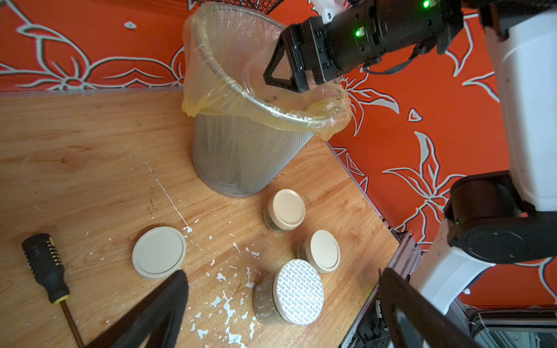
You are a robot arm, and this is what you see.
Can you tell how far the loose cream lid near <159, 250> is from the camera? Use m. Reply in plain English. I'd say 0.335 m.
Depth estimate for the spot at <88, 276>, please. Use m. Reply in plain English. Close to 0.294 m.
How much distance lies between the spot at <88, 276> and the loose cream lid near <159, 250>, point to point? Use m. Reply in plain English. Close to 0.093 m.
